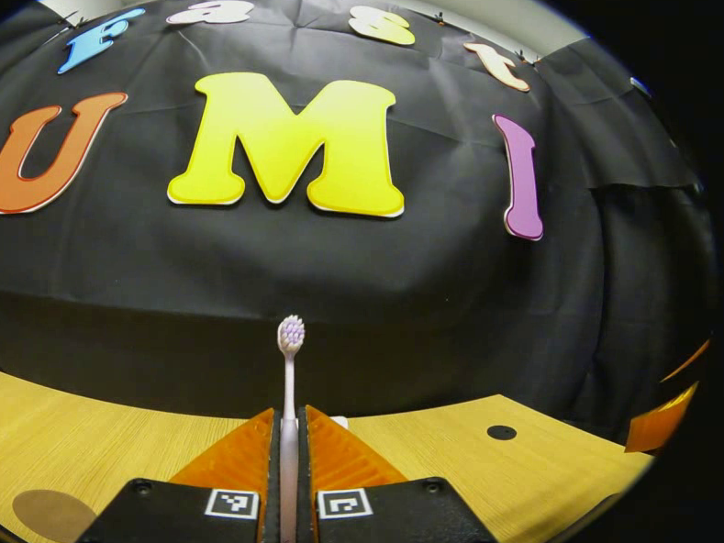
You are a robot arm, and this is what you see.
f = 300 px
**Question:** Distance from the spot at (240, 182) to the table near (77, 443) in cm? Round it.
**Answer:** Between the table near (77, 443) and the spot at (240, 182), the distance is 45 centimeters.

**Question:** Work out how far the table near (77, 443) is from the camera's viewpoint. In cm, please. Round it.
**Answer:** The table near (77, 443) is at a depth of 15 centimeters.

**Question:** Which is farther from the spot the photo was taken from, the spot at (456, 291) or the spot at (281, 292)?
**Answer:** From the camera's viewpoint, the farther of the spot at (456, 291) and the spot at (281, 292) is the spot at (456, 291).

**Question:** Based on this photo, what's the distance between the spot at (152, 282) and the spot at (303, 88) in cm? Round it.
**Answer:** The spot at (152, 282) and the spot at (303, 88) sit about 43 centimeters from each other.

